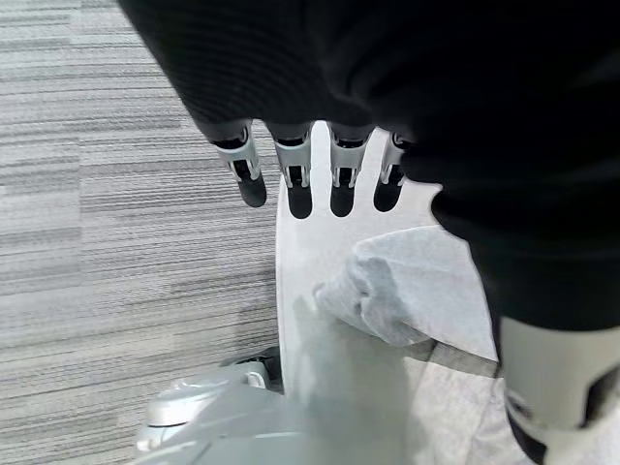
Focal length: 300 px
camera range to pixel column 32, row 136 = 72.1 centimetres
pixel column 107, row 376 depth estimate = 69.0 centimetres
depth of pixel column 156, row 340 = 71.4 centimetres
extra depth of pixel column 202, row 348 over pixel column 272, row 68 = 66.6 centimetres
